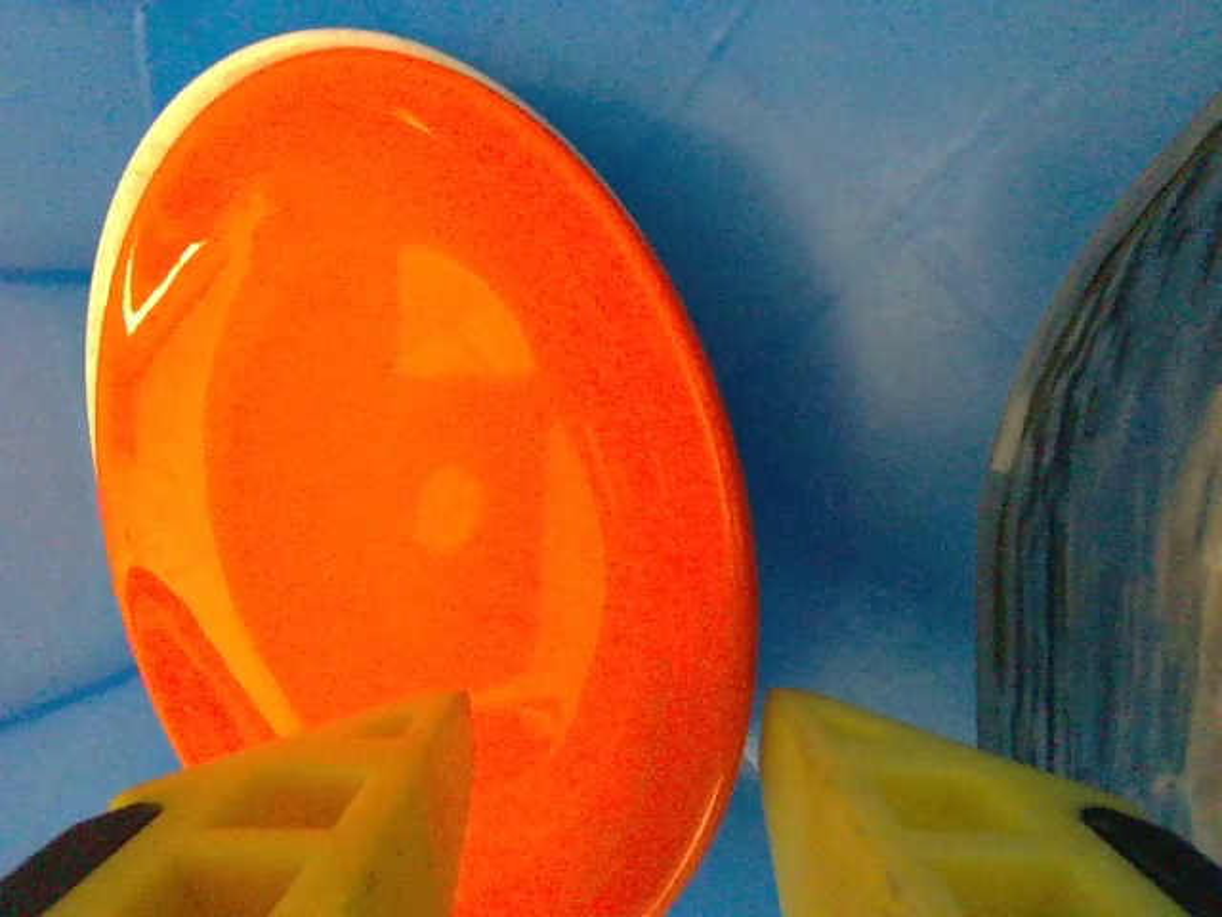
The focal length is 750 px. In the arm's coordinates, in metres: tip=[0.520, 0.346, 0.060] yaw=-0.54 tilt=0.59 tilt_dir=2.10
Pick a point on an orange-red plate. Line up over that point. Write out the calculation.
Orange-red plate: pixel (413, 449)
Going straight down, the gripper lands at: (657, 691)
Offset right in the image ≈ -0.055 m
Offset up in the image ≈ 0.026 m
Image right, in the arm's axes = (cos(yaw), sin(yaw)) = (cos(-0.54), sin(-0.54)) = (0.858, -0.514)
Image up, in the arm's axes = (-sin(yaw), cos(yaw)) = (0.514, 0.858)
Move = offset right × image right + offset up × image up = -0.055 × (0.858, -0.514) + 0.026 × (0.514, 0.858) = (-0.034, 0.051) m
New position = tip + move = (0.520, 0.346) + (-0.034, 0.051) = (0.486, 0.397) m
Distance to move = √((-0.034)² + 0.051²) = 0.061 m
Lined up before the move (within 0.02 m)? 0.061 ≥ 0.02, so no
